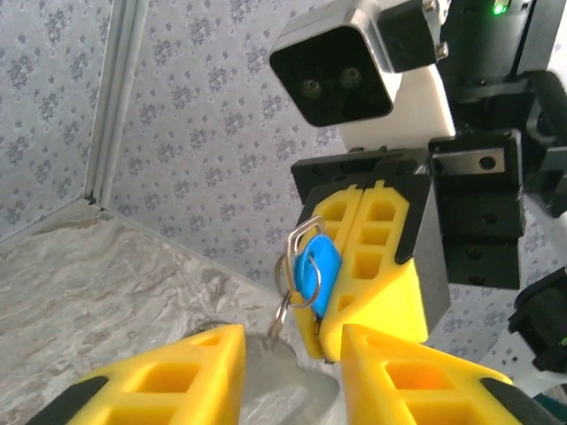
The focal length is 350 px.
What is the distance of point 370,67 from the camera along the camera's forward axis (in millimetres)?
126

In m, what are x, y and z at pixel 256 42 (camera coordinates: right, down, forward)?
(-0.056, -0.306, 0.622)

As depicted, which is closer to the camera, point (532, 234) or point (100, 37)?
point (100, 37)

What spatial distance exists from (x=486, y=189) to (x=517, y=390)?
0.106m

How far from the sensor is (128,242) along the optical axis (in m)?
0.723

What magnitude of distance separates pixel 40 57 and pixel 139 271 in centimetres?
39.1

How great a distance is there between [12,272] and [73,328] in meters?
0.150

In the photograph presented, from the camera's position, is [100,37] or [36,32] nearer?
[36,32]

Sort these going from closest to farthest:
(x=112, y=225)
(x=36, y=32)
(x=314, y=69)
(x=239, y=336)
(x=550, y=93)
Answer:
(x=239, y=336), (x=314, y=69), (x=550, y=93), (x=36, y=32), (x=112, y=225)

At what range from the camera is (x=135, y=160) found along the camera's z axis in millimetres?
776

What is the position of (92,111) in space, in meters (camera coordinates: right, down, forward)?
(-0.392, -0.205, 0.692)

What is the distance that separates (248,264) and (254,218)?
0.129 m

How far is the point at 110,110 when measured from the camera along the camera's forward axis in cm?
70.9

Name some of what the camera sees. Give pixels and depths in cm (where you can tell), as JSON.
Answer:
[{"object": "keyring", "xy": [285, 282]}, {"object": "key", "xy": [319, 266], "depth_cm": 11.3}]

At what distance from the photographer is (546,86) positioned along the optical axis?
19.2 cm

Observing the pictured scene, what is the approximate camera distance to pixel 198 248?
2.790 feet

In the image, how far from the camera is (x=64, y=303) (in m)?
0.559

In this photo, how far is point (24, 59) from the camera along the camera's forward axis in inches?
19.45
